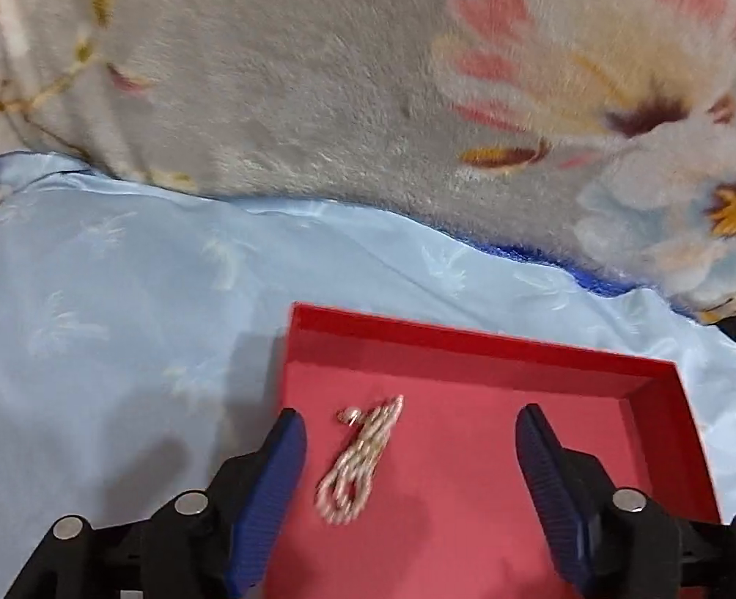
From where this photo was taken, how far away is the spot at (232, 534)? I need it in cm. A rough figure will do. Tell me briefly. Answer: Close to 7 cm.
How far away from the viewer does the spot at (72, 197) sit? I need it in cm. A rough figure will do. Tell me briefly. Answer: That's 27 cm.
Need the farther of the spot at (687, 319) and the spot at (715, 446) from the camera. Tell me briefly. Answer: Farther: the spot at (687, 319)
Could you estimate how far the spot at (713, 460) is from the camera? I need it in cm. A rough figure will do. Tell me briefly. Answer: Somewhere near 26 cm.
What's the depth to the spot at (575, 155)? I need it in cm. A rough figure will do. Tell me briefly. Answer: Roughly 26 cm.
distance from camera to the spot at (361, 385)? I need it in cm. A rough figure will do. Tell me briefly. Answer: Depth: 24 cm.
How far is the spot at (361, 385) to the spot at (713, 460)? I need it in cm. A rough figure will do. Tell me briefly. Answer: Close to 28 cm.
